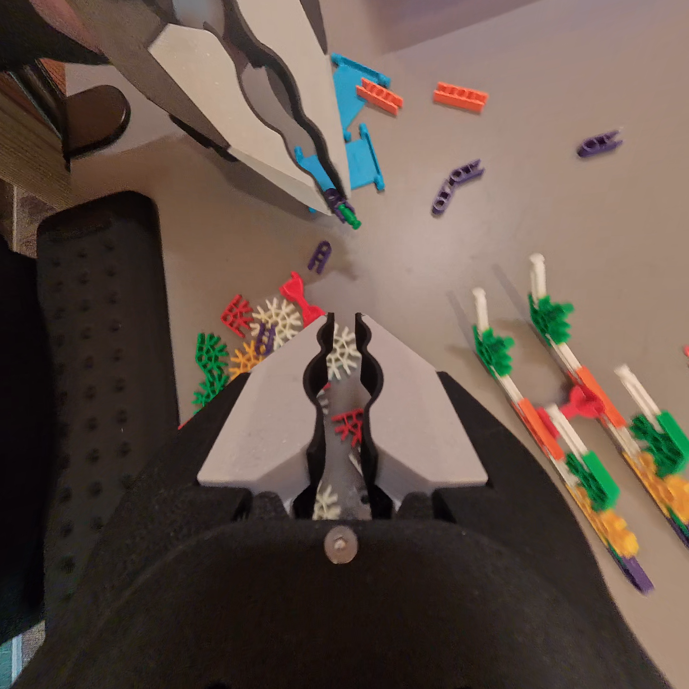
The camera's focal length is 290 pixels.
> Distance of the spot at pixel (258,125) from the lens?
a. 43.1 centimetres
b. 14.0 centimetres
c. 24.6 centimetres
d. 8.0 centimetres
b.
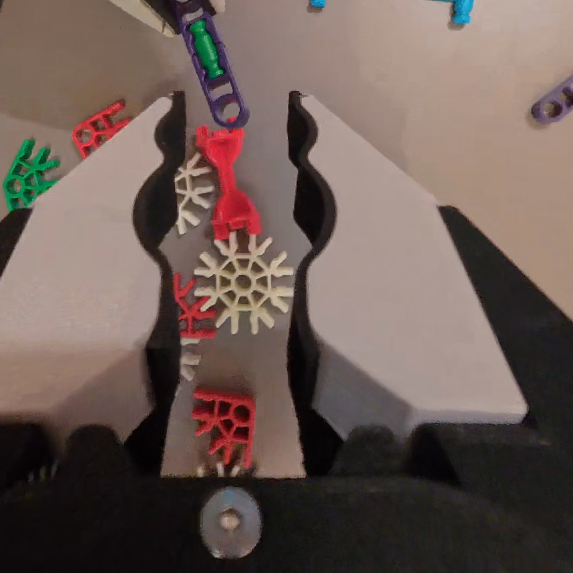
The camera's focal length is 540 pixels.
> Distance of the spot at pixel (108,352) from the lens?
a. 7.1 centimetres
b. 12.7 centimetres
a.
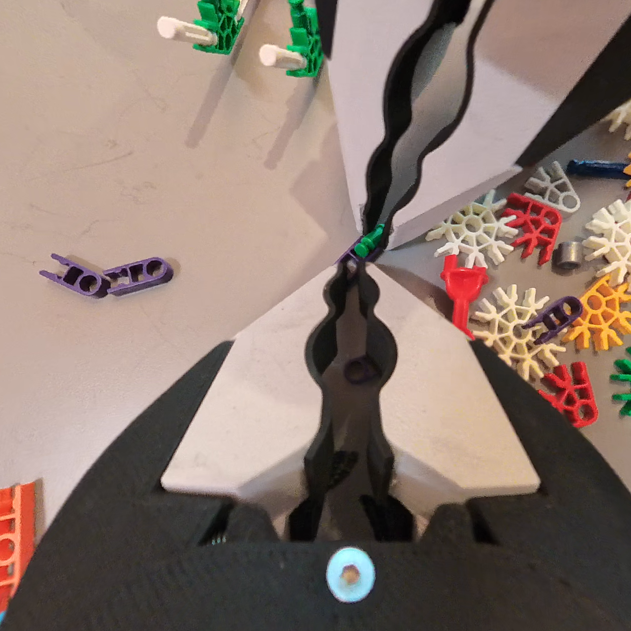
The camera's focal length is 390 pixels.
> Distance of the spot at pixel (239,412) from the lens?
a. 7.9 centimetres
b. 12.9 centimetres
a.
